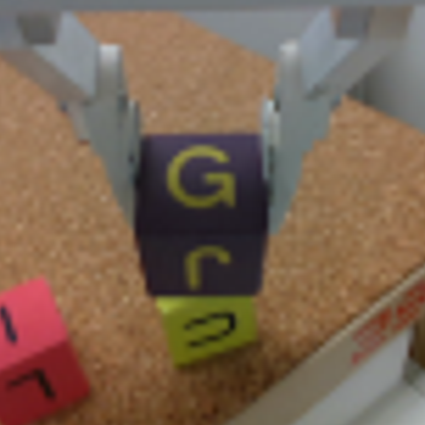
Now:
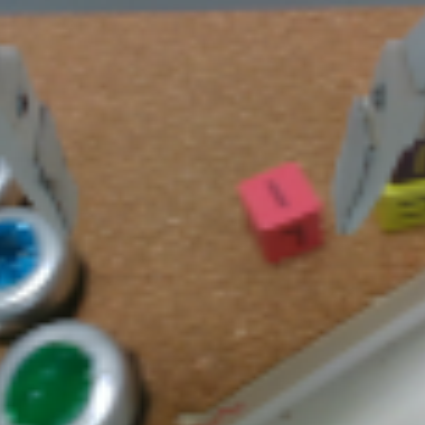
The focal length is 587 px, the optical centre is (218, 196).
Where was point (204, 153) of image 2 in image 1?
out of view
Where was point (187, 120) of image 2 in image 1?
out of view
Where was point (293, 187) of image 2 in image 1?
[33, 312]
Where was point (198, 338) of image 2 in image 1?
out of view
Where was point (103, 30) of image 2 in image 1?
out of view
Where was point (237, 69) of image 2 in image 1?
[18, 173]
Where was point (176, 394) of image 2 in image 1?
out of view
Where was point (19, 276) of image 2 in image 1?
out of view
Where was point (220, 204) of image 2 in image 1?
out of view
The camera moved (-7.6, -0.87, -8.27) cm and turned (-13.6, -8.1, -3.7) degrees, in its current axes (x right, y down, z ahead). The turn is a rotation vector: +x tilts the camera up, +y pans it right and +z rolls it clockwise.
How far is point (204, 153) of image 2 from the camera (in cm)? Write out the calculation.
In image 1: out of view, so can't triangulate
Depth ~ 37.9 cm
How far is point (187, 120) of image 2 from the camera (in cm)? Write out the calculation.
In image 1: out of view, so can't triangulate
Depth ~ 39.8 cm
